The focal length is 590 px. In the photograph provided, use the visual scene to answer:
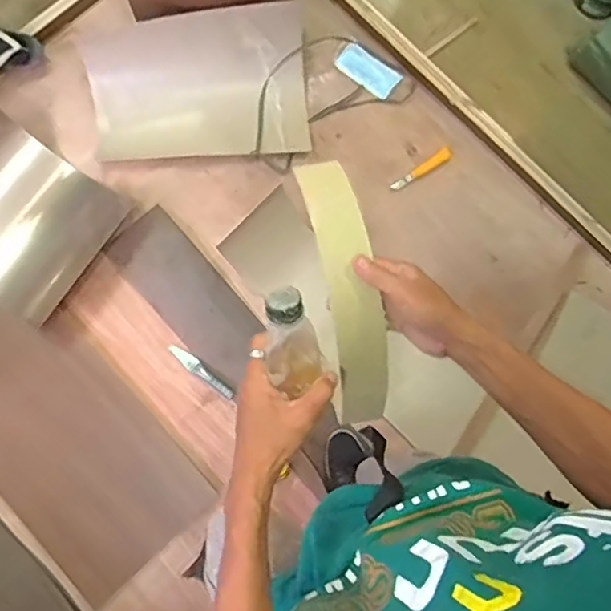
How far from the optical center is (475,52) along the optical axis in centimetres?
200.5

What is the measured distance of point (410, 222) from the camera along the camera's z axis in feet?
5.249

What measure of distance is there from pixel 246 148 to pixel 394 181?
41.9 cm

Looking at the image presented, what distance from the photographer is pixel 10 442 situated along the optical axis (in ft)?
4.833

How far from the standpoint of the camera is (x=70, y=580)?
1.435m

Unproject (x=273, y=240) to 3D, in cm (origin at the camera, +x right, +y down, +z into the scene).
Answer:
(-7.6, -15.3, 137.7)

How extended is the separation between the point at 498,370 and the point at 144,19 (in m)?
1.406

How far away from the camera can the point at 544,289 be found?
158.5 centimetres

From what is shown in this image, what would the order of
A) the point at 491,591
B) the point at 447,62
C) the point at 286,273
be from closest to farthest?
the point at 491,591, the point at 286,273, the point at 447,62

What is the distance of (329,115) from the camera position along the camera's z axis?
64.27 inches

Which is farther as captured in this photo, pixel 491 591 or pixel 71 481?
pixel 71 481

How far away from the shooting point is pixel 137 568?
1.429m

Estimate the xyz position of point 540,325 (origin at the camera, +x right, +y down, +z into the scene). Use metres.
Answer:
(0.638, 0.053, 1.593)

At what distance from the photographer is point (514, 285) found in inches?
62.75

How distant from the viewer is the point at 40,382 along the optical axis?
149.3 cm

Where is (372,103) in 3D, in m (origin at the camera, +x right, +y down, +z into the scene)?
(0.188, -0.565, 1.646)

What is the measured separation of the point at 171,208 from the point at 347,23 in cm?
72.1

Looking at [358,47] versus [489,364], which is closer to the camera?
[489,364]

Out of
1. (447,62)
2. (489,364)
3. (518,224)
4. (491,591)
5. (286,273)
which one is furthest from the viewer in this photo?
(447,62)

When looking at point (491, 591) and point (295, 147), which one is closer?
point (491, 591)

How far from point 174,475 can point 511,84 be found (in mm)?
1696

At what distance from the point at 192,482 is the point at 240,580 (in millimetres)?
1045

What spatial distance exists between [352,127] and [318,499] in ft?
3.254
